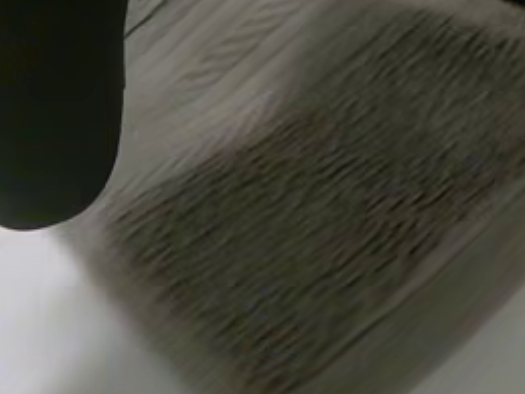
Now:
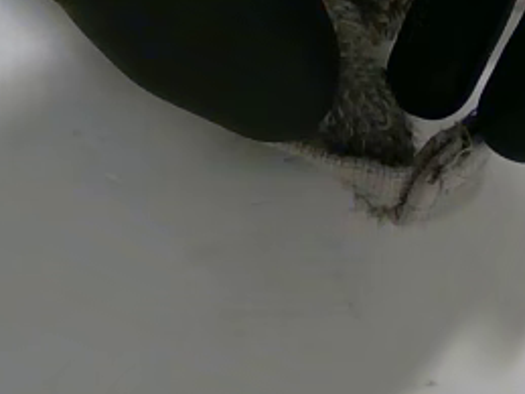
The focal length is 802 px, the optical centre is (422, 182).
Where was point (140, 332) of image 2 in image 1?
[427, 393]
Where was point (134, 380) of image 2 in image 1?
out of view
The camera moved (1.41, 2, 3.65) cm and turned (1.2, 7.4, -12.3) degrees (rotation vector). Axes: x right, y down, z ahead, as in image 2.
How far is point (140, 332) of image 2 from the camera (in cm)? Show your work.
In image 1: (427, 393)
Lens distortion: small
With the camera's turn undone = (427, 393) rotated by (-1.2, -7.4, 12.3) degrees = (276, 398)
Parallax in x = 276 - 140 = 136 px
Pixels from centre = 276 - 422 = -146 px
Depth = (focal length × move right - pixels from centre × move ahead) / parallax = (802 × 1.41 - (-146) × 3.65) / 136 = (1130.82 - (-532.9)) / 136 = 1663.72 / 136 = 12.2 cm
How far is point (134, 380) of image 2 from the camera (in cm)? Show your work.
In image 1: out of view, so can't triangulate
Depth ≈ 11.8 cm
